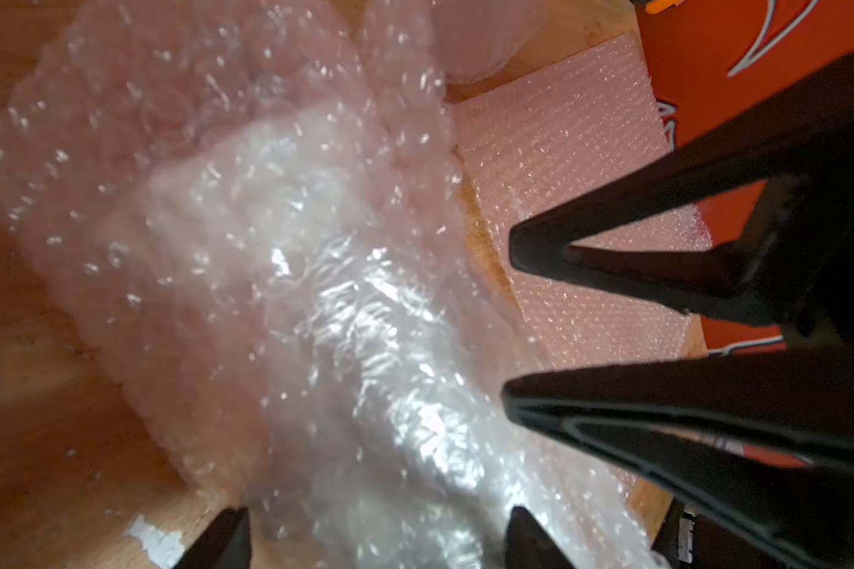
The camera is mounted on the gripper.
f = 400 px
Need depth of the bubble wrap located at <565, 129> from the camera. Use millimeters. No need to be exact.
Answer:
About 328 millimetres from the camera.
How far left or right of the fingertips is the bubble wrap located at <565, 129> in millimeters? No need to be exact.
Answer:
Close to 157 millimetres to the right.
To aim straight at the bubble wrap located at <565, 129>, how far up or down in the gripper's frame should the gripper travel in millimeters? No need to be exact.
Answer:
57 millimetres up in the wrist view.
